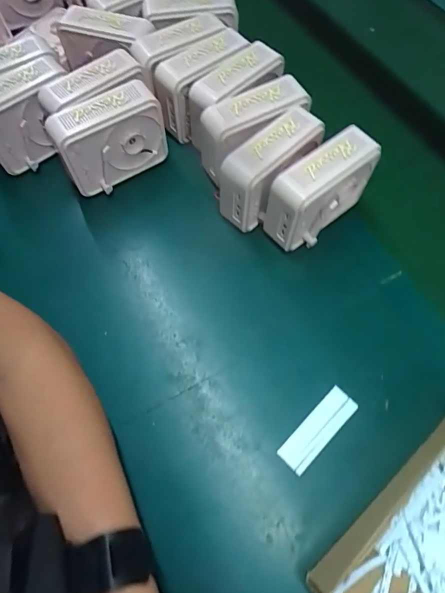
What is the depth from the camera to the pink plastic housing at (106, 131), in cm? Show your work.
Edge pixels: (63, 163), (162, 113)
Actual size across the view ≈ 13.2 cm
Apparent size = sqrt((162 - 63)^2 + (163 - 113)^2) = 111 px
Focal length ≈ 390 px
Depth = focal length * actual size / apparent size = 390 * 13.2 / 111 = 46.4 cm
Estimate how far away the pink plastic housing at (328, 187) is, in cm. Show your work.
Edge pixels: (269, 237), (370, 136)
Actual size across the view ≈ 15.8 cm
Apparent size = sqrt((370 - 269)^2 + (237 - 136)^2) = 143 px
Depth = focal length * actual size / apparent size = 390 * 15.8 / 143 = 43.1 cm
